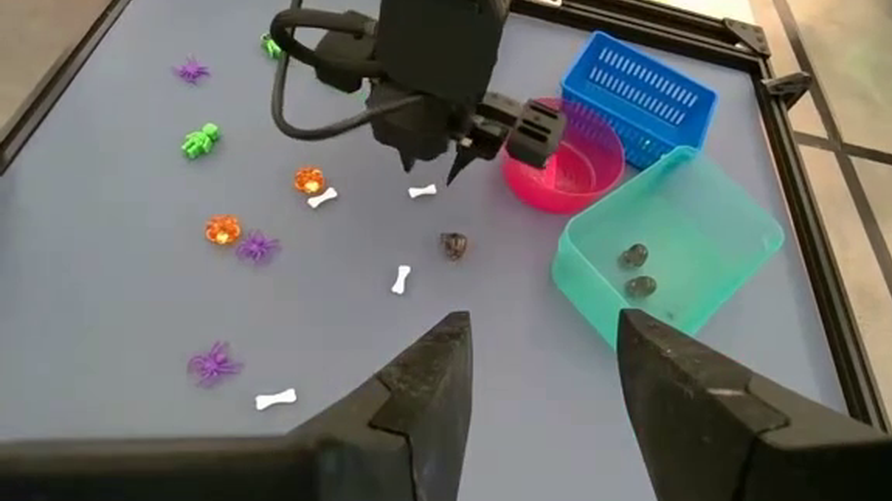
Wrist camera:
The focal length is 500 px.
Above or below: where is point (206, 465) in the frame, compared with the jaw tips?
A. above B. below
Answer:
B
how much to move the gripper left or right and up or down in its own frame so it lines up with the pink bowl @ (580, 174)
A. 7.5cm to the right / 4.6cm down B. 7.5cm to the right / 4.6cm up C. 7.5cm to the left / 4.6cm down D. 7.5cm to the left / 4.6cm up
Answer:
A
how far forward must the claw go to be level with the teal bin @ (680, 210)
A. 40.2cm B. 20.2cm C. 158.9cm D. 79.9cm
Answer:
A
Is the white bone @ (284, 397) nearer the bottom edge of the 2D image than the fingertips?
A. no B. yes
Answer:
B
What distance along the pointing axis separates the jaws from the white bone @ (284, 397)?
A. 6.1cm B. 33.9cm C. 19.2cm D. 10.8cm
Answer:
C
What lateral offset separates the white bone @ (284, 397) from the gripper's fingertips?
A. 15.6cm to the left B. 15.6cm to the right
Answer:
A
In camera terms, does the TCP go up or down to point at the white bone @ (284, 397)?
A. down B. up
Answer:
A
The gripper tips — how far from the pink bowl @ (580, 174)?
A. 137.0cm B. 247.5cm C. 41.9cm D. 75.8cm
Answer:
C
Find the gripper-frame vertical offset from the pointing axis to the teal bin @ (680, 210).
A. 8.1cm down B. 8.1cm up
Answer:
A
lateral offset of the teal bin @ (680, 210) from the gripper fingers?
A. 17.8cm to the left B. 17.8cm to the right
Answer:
B
